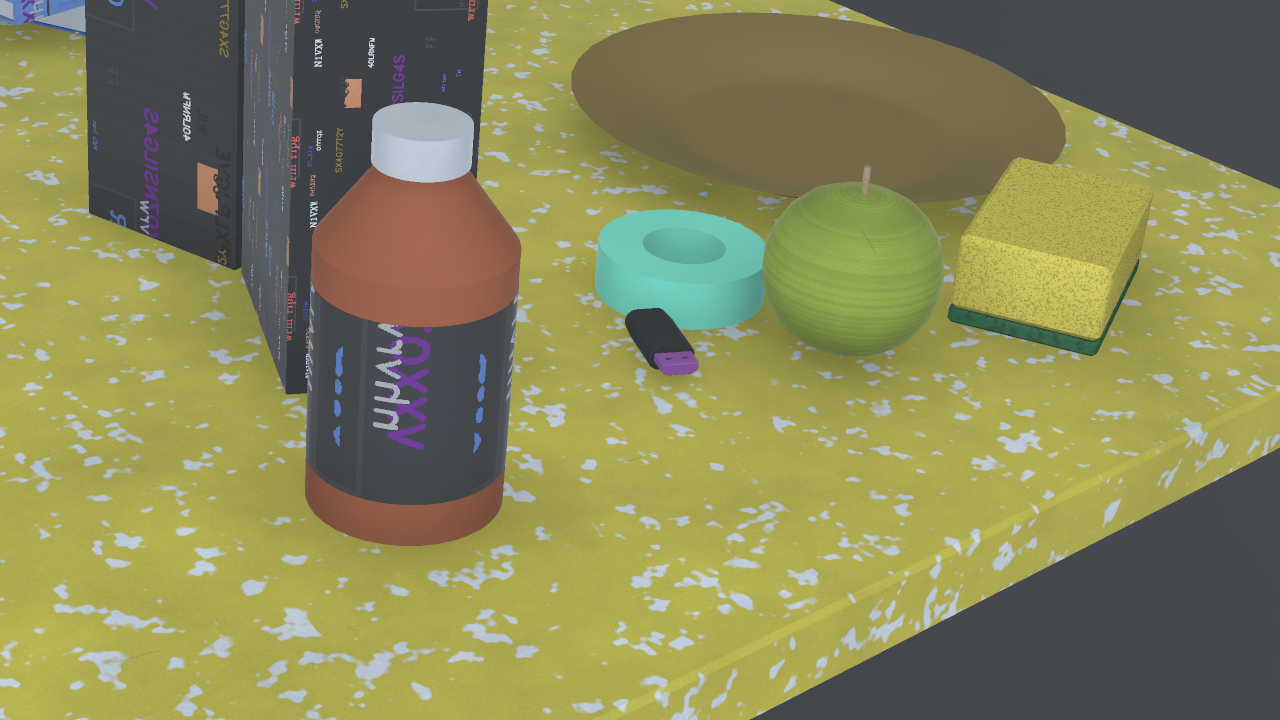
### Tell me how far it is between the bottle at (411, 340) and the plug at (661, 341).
16.8 cm

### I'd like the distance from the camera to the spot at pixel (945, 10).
148.5 cm

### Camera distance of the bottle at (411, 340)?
70.1 cm

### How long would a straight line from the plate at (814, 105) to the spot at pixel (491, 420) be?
39.7 cm

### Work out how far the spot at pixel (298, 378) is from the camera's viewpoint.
80.9 cm

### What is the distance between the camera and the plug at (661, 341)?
85.1 cm

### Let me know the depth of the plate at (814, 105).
108.3 cm

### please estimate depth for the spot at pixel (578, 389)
83.4 cm

